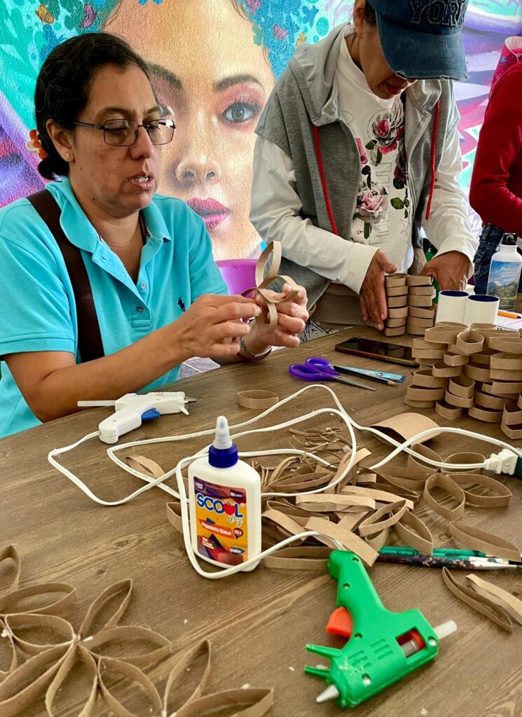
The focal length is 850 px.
What distance is the purple handled scissors from the camera at (centimeters)? No need to be exact. Number only. Answer: 122
What distance is the white glue bottle at pixel (x=224, y=503) from the camera at (centimeters)? No need to be exact. Number only. Answer: 77
What distance is the eyeglasses from the camera at (centimeters)? No need to be exact. Number only. Answer: 122
